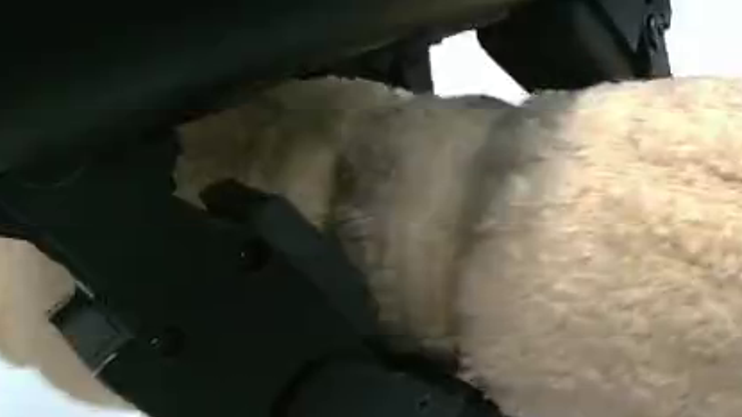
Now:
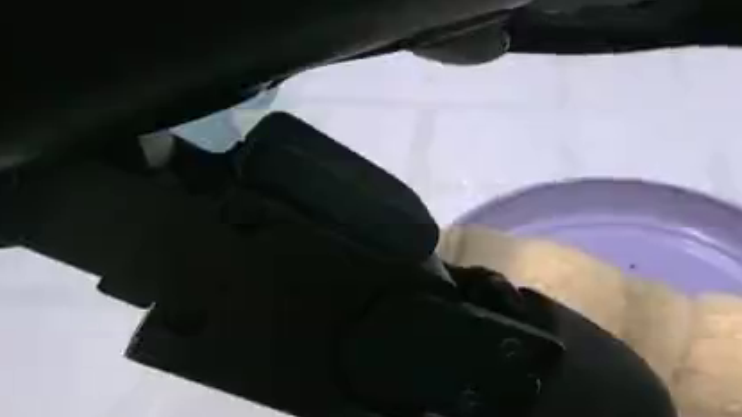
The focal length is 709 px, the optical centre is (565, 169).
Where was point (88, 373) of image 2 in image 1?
out of view
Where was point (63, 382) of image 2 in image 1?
out of view
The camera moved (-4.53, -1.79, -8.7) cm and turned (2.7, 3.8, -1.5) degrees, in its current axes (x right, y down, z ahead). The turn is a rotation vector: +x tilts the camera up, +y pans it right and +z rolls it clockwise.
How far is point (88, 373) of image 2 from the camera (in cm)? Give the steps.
In image 1: out of view, so can't triangulate
Depth ≈ 27.3 cm
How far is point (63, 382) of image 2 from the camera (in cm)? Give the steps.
In image 1: out of view, so can't triangulate
Depth ≈ 26.9 cm
